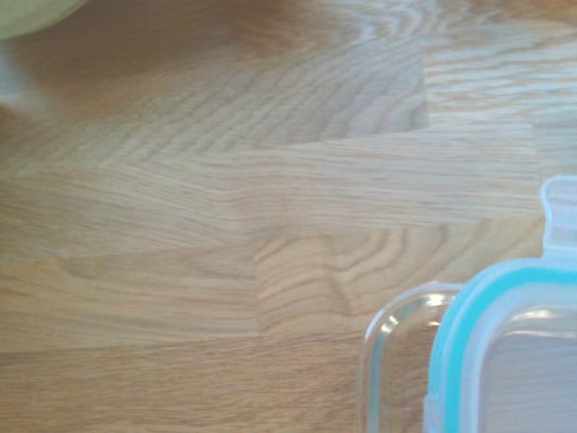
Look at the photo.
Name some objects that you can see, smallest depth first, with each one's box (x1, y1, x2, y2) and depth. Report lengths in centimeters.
1. clear plastic container lid: [358, 177, 577, 433]; 26.4 cm
2. clear glass food container: [357, 283, 462, 433]; 27.4 cm

